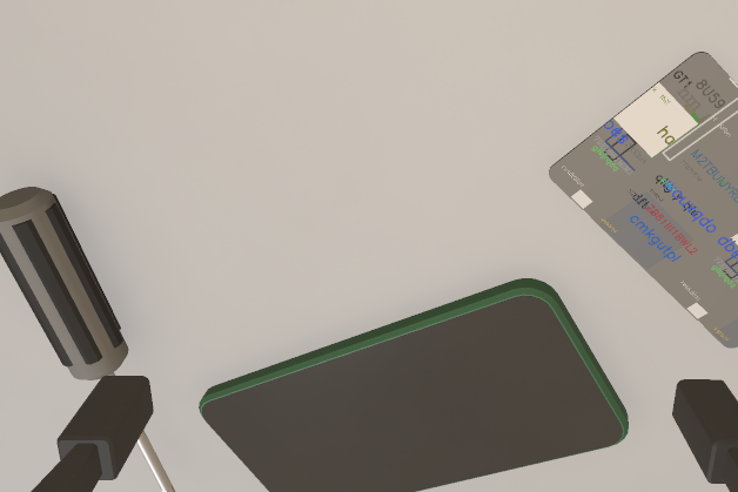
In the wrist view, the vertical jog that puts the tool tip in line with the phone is 2.8 inches down.
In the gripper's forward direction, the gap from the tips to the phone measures 3.9 inches.
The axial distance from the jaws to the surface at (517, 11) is 3.0 inches.
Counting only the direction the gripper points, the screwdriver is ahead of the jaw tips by 4.1 inches.
